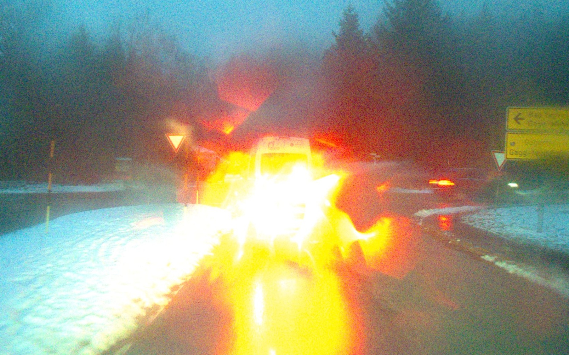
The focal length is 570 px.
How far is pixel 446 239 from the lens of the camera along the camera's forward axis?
14.0 meters

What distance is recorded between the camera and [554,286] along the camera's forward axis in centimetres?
802

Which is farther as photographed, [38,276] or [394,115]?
[394,115]

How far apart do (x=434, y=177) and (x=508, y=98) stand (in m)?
16.0

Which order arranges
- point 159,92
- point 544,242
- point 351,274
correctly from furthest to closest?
point 159,92 > point 544,242 > point 351,274

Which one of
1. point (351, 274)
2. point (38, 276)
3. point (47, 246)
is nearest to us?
point (38, 276)

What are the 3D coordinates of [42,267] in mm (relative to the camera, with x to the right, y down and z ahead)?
(-3282, 1169, 7836)

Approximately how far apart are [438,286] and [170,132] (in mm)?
16928

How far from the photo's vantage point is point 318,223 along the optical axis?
11.0 m

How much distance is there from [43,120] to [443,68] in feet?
119

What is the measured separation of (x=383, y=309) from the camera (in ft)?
22.2

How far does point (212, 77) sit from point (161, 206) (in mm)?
5538

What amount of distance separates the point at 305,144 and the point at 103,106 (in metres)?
32.9

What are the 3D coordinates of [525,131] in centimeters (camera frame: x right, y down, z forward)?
(712, -131, 1672)

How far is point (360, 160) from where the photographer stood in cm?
6066

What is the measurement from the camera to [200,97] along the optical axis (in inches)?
922

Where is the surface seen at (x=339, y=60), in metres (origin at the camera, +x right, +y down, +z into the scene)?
(5.92, -12.04, 61.38)

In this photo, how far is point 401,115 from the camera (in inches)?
2263

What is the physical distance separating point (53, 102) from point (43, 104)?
814mm

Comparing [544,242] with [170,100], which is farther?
[170,100]

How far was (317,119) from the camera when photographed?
61.8m

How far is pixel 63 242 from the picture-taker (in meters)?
10.6

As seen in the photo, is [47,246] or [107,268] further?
[47,246]
